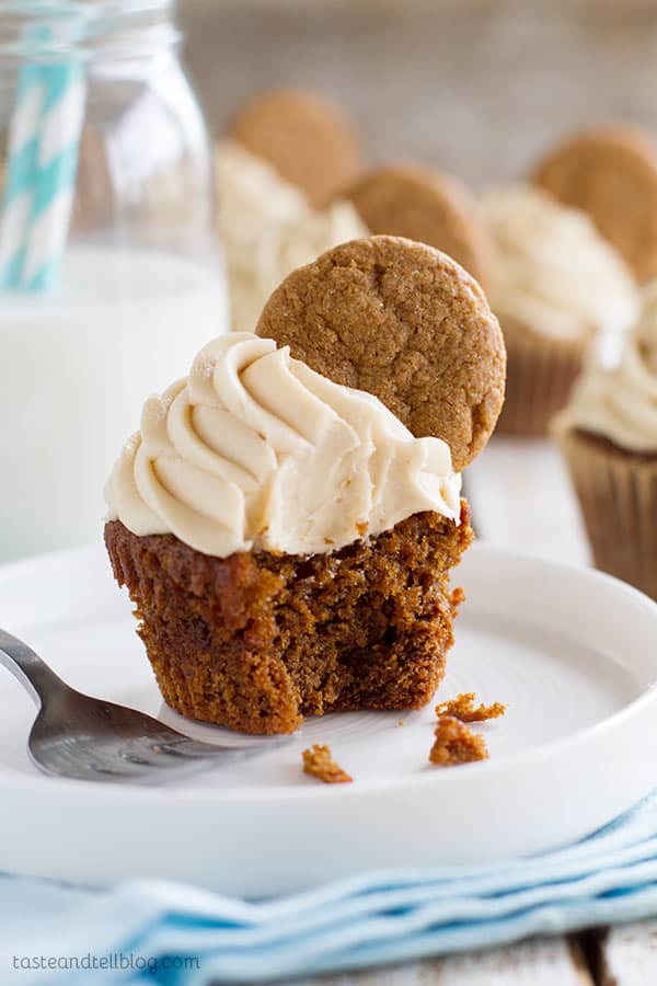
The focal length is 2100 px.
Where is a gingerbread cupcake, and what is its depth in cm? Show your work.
Position in the image: (311, 495)
Edge pixels: (210, 719), (421, 245)
Apparent size = sqrt((421 - 210)**2 + (719 - 245)**2) = 519 px
Actual size ~ 9.2 cm
Depth = focal length * actual size / apparent size = 2100 * 9.2 / 519 = 37.2 cm
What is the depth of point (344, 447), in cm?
36.3
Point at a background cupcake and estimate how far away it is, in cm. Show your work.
Position in the image: (549, 299)
Edge pixels: (544, 433), (549, 196)
Apparent size = sqrt((549 - 544)**2 + (433 - 196)**2) = 237 px
Actual size ~ 7.4 cm
Depth = focal length * actual size / apparent size = 2100 * 7.4 / 237 = 65.6 cm
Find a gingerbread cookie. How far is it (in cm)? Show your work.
Position in the image: (399, 335)
Edge pixels: (298, 270), (502, 403)
Apparent size = sqrt((502 - 298)**2 + (403 - 270)**2) = 244 px
Actual size ~ 4.4 cm
Depth = focal length * actual size / apparent size = 2100 * 4.4 / 244 = 37.9 cm
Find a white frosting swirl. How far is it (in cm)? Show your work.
Position in the image: (273, 458)
Edge pixels: (122, 451), (460, 478)
Apparent size = sqrt((460 - 122)**2 + (478 - 451)**2) = 339 px
Actual size ~ 5.9 cm
Depth = focal length * actual size / apparent size = 2100 * 5.9 / 339 = 36.5 cm
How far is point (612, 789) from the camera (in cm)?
35.0
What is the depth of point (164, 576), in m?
0.370
